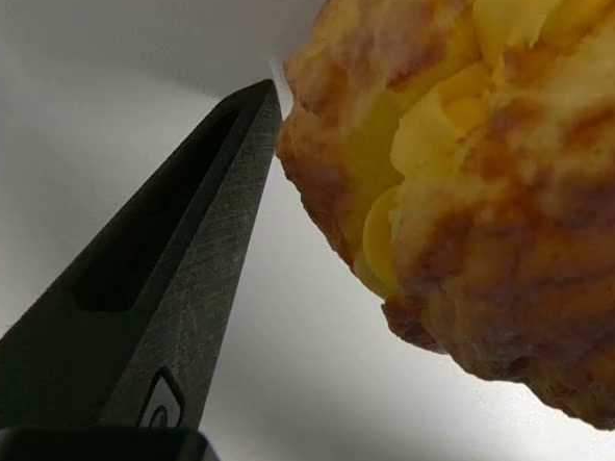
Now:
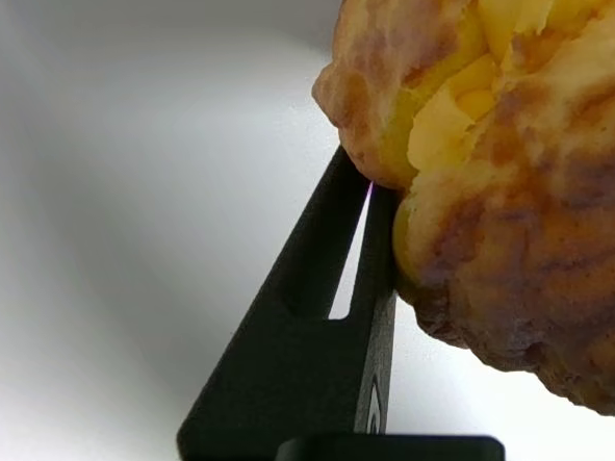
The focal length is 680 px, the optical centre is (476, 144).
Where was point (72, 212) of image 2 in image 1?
[46, 208]
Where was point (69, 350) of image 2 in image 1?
hidden
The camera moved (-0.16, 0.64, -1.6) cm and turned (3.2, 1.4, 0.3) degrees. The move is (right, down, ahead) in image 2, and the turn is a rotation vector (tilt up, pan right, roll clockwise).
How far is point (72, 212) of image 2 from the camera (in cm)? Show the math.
Same point in image 1: (46, 208)
Lens distortion: small
Corrected for the turn = (46, 208) rotated by (-3.2, -1.4, -0.3) degrees = (20, 250)
Parallax in x = 20 - 72 = -52 px
Pixels from centre = 20 - 476 = -456 px
Depth = (focal length * move right - pixels from centre * move ahead) / parallax = (680 * (-0.16) - (-456) * (-1.6)) / (-52) = (-108.8 - 729.6) / (-52) = -838.4 / (-52) = 16.1 cm
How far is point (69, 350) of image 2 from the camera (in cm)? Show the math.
Same point in image 1: hidden, so can't triangulate
Depth by eye ~ 18.9 cm
